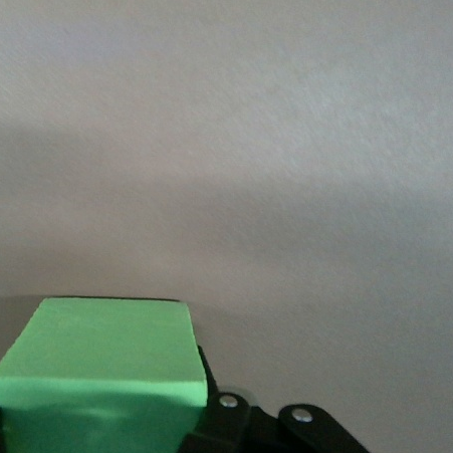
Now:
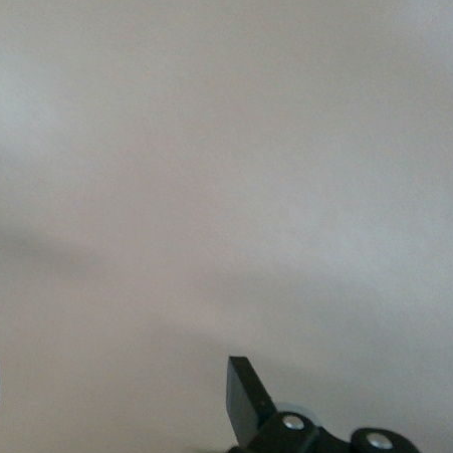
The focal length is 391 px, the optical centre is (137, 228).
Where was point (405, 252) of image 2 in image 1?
out of view
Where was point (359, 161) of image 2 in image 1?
out of view
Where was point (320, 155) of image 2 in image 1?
out of view
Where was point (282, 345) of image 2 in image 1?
[195, 132]
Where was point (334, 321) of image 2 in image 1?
[308, 45]
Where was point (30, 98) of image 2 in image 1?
out of view
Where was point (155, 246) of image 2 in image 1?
out of view
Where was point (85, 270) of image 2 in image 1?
out of view
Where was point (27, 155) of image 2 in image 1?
out of view
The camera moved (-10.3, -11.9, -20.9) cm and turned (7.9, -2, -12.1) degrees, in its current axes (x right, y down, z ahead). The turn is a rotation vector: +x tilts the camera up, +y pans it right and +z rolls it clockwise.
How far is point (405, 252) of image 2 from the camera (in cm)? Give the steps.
Match in image 1: out of view, so can't triangulate
Estimated depth ≈ 35.0 cm
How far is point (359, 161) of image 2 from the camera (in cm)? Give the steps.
Match in image 1: out of view, so can't triangulate
Estimated depth ≈ 34.6 cm
